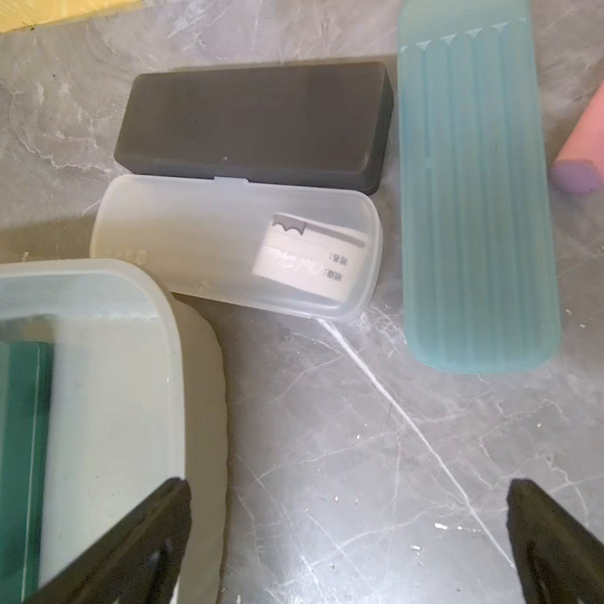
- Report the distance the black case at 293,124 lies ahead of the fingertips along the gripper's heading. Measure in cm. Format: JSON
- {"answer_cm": 18.7}
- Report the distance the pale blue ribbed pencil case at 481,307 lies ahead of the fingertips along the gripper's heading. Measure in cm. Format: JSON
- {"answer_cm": 10.6}
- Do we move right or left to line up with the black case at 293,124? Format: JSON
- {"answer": "left"}
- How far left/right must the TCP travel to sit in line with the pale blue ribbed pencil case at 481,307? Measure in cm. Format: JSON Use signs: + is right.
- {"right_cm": 7.6}
